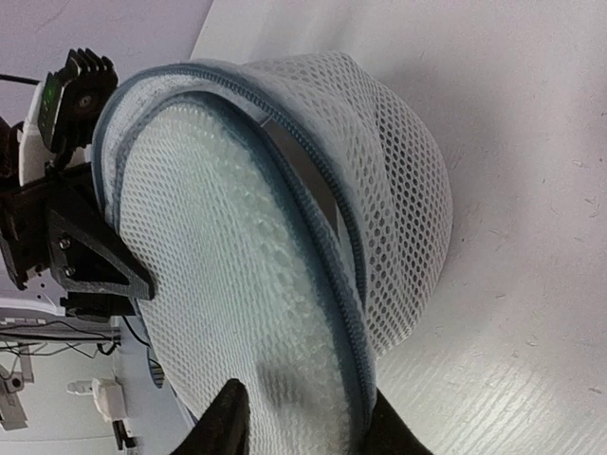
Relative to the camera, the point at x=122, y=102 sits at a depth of 4.1 inches.
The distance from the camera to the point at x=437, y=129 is 6.8 inches.
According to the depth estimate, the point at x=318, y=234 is 2.5 inches from the camera.
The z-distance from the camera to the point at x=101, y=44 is 17.8 inches.
